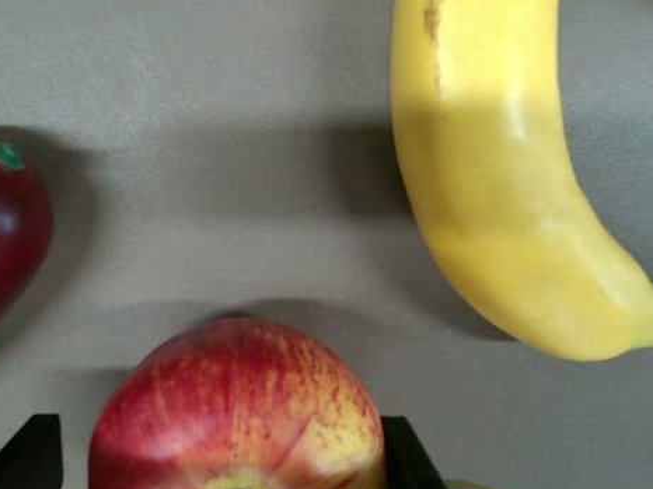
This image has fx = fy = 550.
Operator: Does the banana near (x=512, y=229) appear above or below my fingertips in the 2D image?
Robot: above
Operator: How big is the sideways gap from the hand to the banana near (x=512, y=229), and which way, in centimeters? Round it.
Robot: right 7 cm
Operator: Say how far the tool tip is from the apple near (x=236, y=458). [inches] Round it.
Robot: approx. 2 in
